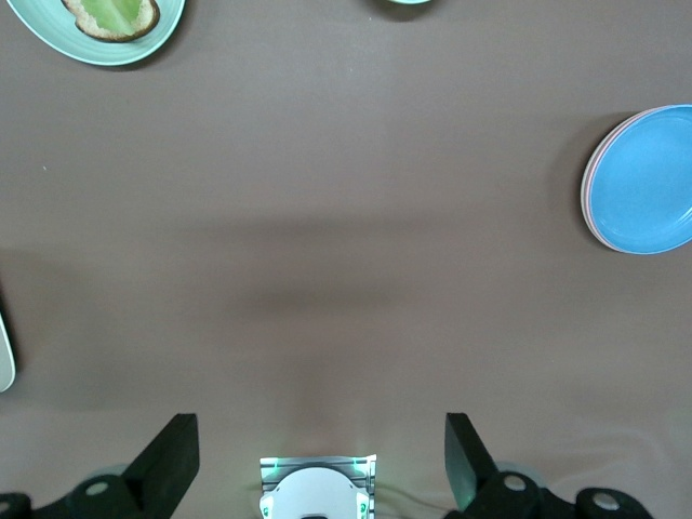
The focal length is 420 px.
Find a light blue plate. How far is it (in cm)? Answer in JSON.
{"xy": [640, 189], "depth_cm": 58.2}
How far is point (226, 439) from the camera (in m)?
0.68
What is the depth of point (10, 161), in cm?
52.1
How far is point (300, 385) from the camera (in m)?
0.66
